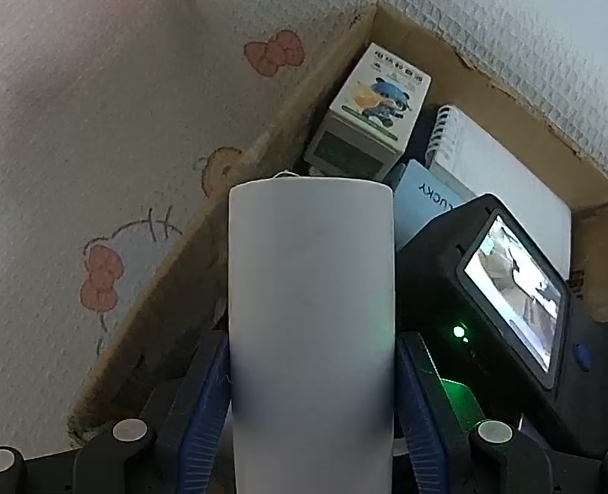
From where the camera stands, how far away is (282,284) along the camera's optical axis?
4.01 inches

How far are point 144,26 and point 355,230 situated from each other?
13.14 inches

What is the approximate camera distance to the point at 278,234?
0.341ft

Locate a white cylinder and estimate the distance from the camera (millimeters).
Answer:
(310,365), 98 millimeters

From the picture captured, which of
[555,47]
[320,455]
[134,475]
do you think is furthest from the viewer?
[555,47]

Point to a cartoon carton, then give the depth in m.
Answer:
[377, 110], 0.241 m

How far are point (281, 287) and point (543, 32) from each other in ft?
0.865

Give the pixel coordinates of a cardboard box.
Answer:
(195, 268)

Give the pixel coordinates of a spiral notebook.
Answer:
(487, 155)

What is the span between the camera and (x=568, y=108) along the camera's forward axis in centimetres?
27.1

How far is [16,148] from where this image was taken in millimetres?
308

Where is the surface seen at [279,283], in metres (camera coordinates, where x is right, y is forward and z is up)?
(-0.005, 0.102, -0.008)

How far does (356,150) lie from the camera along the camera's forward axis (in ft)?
0.811

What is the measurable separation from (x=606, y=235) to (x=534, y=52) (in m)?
0.149

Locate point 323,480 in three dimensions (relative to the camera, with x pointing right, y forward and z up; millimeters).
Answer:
(4, 95, -53)

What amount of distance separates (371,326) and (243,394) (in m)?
0.034

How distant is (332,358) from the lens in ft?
0.323

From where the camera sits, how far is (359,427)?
9.9 cm

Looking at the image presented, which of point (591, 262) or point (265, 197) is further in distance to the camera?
point (591, 262)

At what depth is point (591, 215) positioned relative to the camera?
31.3 centimetres

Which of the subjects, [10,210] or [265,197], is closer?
[265,197]
